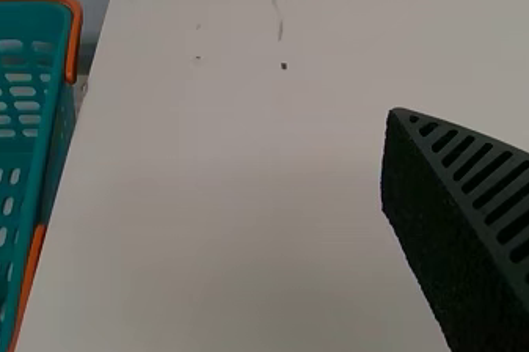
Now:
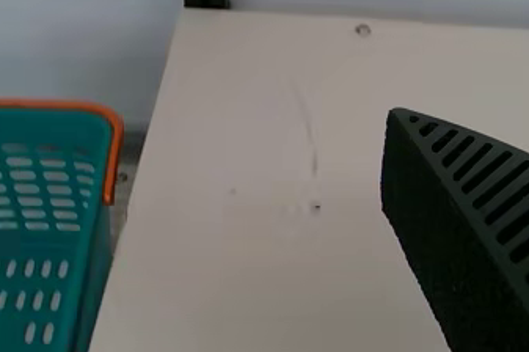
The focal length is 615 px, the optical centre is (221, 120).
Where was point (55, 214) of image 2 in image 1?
[20, 119]
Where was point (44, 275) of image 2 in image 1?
[13, 182]
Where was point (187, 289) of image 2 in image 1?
[154, 148]
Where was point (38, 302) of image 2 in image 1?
[8, 208]
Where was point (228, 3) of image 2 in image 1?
out of view
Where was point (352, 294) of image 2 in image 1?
[322, 145]
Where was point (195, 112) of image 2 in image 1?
out of view
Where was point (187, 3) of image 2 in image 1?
out of view
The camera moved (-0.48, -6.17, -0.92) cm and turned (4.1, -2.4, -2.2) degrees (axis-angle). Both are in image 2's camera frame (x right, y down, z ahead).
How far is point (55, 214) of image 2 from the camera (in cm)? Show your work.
Same point in image 1: (20, 119)
Lens distortion: small
Corrected for the turn = (20, 119) rotated by (-4.1, 2.4, 2.2) degrees = (47, 156)
Disparity in y = 156 - 214 = -58 px
Pixels from centre = 156 - 120 = 36 px
Depth = (focal length × move down - pixels from centre × move ahead) / disparity = (615 × (-6.17) - 36 × (-0.92)) / (-58) = (-3794.55 - (-33.12)) / (-58) = -3761.43 / (-58) = 64.9 cm
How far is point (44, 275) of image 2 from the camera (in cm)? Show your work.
Same point in image 1: (13, 182)
Lens distortion: small
Corrected for the turn = (13, 182) rotated by (-4.1, 2.4, 2.2) degrees = (36, 218)
Disparity in y = 218 - 275 = -57 px
Pixels from centre = 218 - 120 = 98 px
Depth = (focal length × move down - pixels from centre × move ahead) / disparity = (615 × (-6.17) - 98 × (-0.92)) / (-57) = (-3794.55 - (-90.16)) / (-57) = -3704.39 / (-57) = 65.0 cm
